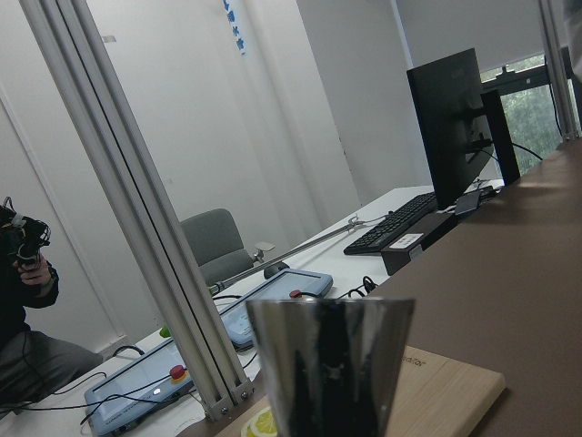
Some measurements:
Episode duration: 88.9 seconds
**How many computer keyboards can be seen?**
Just one

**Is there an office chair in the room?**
Yes, a grey one

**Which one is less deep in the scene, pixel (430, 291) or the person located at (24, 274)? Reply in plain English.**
Pixel (430, 291).

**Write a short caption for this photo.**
A tilted view of a lab workspace with a shiny metallic object in front of a wooden board.

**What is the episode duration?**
The episode duration is 88.9 seconds.

